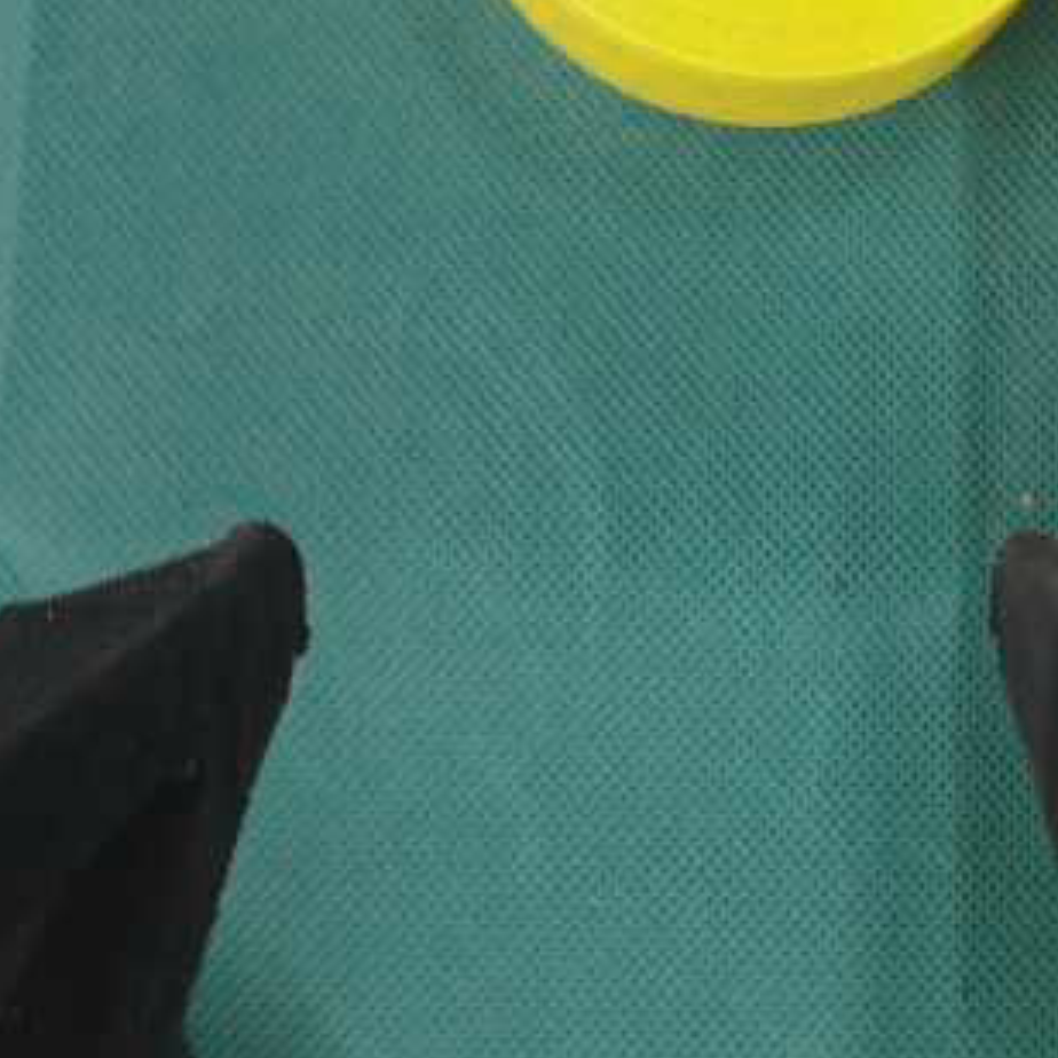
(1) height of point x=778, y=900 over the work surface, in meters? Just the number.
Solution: 0.000
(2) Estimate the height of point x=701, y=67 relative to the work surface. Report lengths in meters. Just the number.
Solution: 0.019
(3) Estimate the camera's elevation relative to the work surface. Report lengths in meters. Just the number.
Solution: 0.250
